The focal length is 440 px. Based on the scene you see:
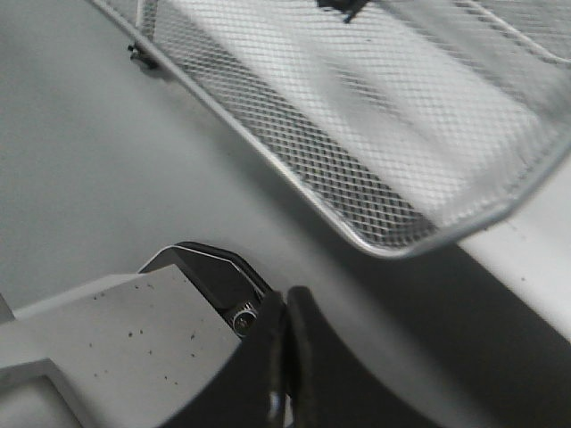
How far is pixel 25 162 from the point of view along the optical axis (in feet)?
4.066

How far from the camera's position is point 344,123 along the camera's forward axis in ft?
0.944

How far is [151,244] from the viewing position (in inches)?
43.87

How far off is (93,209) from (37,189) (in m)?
0.187

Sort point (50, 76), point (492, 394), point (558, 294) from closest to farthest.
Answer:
point (558, 294) < point (492, 394) < point (50, 76)

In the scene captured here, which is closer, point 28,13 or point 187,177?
point 187,177

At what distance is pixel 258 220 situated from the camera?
1070 millimetres

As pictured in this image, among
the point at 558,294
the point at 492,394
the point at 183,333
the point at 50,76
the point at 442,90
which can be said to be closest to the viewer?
the point at 558,294

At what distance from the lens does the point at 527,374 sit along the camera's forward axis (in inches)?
33.86

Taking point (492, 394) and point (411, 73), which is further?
point (492, 394)

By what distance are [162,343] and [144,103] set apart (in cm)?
76.7

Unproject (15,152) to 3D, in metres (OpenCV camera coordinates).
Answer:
(-0.754, -0.143, 1.252)

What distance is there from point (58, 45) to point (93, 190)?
0.474 m

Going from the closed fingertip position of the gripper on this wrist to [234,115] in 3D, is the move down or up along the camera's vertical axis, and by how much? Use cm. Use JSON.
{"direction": "up", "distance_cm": 7.7}

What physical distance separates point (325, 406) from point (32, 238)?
1.312 m

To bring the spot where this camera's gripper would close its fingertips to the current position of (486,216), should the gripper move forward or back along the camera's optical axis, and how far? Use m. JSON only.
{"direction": "forward", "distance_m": 0.030}

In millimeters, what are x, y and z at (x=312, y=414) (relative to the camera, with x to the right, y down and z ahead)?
(4, 30, 62)

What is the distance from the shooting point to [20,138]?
1.259 metres

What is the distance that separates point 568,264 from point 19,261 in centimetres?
127.4

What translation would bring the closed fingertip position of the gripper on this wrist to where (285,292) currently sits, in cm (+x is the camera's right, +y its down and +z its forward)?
(0.2, 17.2, 89.6)

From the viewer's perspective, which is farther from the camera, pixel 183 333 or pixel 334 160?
pixel 183 333

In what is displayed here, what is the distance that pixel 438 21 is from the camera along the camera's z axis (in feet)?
0.953

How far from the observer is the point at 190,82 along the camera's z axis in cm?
24.6

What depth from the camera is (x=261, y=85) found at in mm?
312

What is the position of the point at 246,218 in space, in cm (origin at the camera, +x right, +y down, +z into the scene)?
(-8.9, 3.7, 107.8)

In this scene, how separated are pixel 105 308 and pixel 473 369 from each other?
27.98 inches

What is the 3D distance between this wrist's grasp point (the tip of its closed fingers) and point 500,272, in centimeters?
18.4
